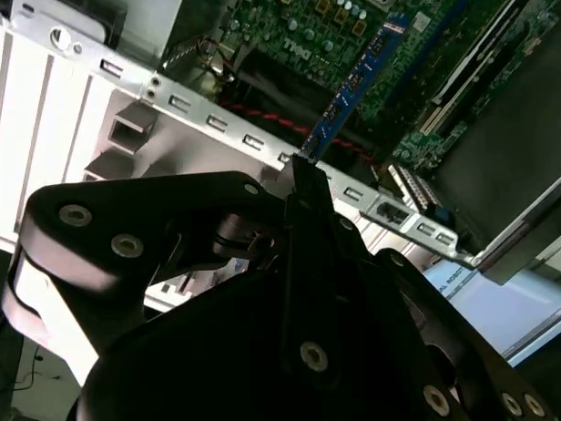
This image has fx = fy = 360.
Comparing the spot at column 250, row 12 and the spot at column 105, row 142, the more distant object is the spot at column 105, row 142.
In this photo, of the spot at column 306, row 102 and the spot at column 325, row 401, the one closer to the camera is the spot at column 325, row 401.
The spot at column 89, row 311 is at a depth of 69 mm.
